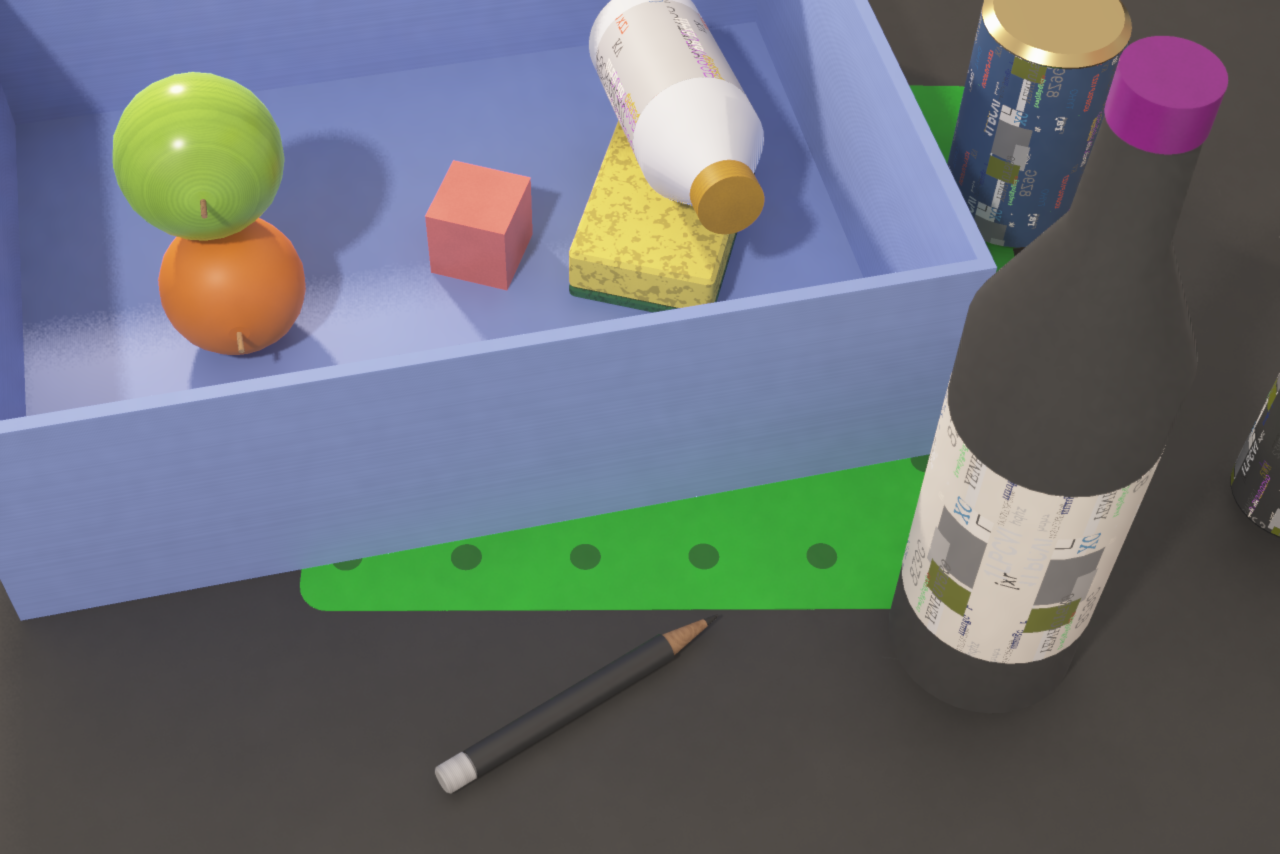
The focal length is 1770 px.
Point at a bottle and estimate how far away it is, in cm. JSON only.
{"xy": [681, 109], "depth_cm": 77.2}
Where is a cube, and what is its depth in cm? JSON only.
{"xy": [479, 225], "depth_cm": 80.4}
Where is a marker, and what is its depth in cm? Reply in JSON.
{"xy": [565, 707], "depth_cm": 69.0}
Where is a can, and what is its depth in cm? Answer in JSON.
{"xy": [1033, 110], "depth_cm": 78.5}
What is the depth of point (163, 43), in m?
0.873
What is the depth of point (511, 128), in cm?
89.8
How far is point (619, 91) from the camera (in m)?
0.813
